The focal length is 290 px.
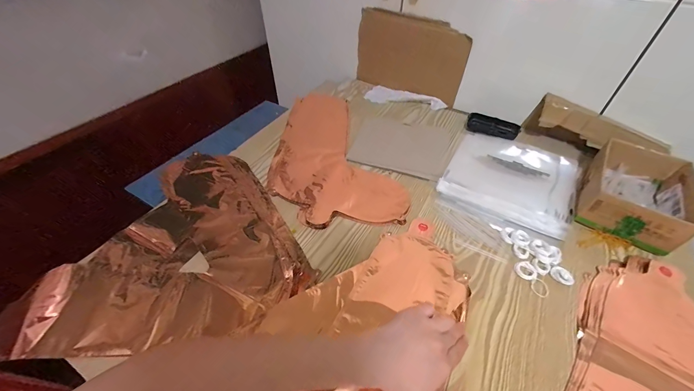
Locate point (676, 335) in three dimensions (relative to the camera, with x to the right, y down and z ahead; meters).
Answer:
(0.408, 0.173, 0.364)

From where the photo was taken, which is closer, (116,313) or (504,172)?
(116,313)

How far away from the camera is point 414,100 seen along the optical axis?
76.9cm

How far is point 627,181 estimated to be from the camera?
0.550 meters

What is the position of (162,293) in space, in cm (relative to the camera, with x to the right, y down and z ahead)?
(-25.6, 13.5, 40.6)

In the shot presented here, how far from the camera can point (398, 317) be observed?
1.078ft

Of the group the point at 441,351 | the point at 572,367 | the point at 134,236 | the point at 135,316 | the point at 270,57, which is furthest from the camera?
the point at 270,57

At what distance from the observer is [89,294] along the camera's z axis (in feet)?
1.319

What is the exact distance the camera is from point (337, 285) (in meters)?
0.412

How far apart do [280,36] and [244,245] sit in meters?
0.914

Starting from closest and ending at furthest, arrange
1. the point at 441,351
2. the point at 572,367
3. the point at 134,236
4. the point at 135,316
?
the point at 441,351
the point at 572,367
the point at 135,316
the point at 134,236

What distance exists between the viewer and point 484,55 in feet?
2.162

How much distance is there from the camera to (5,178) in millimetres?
383

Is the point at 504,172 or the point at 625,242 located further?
the point at 504,172

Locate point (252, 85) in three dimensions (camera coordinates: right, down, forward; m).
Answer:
(-0.358, -0.414, 1.108)

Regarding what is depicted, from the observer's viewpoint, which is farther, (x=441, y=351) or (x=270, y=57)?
(x=270, y=57)

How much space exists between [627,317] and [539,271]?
0.106 m

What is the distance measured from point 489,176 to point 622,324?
285 millimetres

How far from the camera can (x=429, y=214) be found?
0.506 metres

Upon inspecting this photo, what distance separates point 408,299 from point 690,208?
46.5 cm

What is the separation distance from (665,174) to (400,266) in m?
0.520

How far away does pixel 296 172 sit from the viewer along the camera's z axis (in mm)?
573

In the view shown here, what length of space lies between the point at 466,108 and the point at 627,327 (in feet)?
1.792
